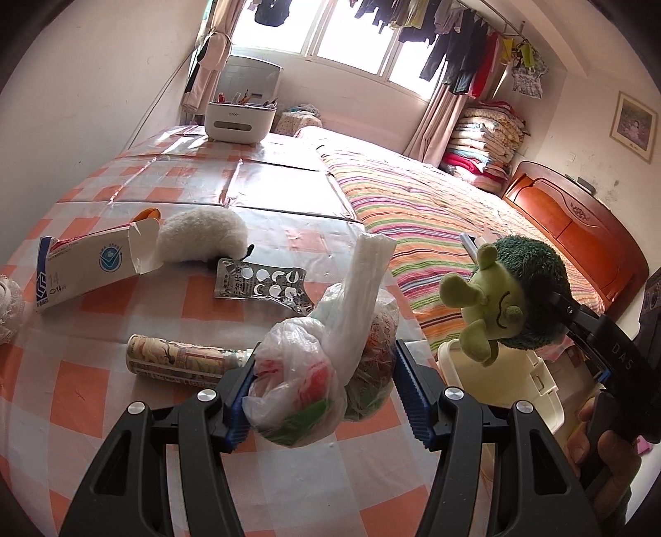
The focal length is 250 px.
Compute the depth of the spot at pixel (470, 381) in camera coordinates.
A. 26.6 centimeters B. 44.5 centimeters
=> A.
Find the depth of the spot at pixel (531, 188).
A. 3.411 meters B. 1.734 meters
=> B.
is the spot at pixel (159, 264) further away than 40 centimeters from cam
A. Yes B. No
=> B.
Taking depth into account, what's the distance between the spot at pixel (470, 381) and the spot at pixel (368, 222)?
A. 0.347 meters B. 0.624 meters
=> A.
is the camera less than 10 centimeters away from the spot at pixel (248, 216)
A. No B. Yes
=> A.
